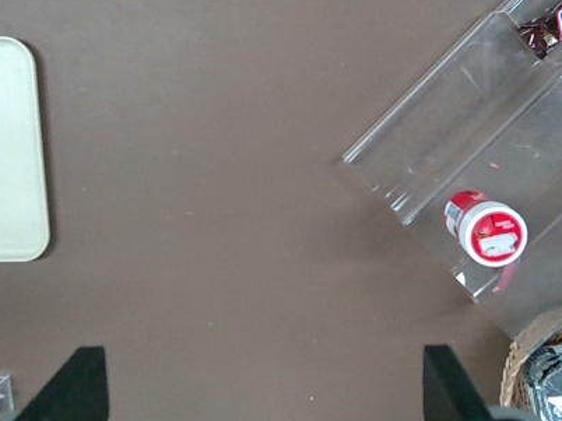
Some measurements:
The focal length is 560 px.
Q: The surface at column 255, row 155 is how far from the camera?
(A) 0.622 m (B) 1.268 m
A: (A) 0.622 m
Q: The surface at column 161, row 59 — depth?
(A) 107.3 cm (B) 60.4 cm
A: (B) 60.4 cm
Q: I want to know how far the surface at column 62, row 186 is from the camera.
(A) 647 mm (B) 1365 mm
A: (A) 647 mm
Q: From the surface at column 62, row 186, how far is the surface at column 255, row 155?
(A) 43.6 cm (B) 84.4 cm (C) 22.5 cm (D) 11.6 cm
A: (C) 22.5 cm
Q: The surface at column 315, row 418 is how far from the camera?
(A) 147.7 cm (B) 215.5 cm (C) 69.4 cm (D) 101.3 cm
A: (C) 69.4 cm
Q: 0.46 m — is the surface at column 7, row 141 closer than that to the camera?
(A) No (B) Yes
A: (A) No
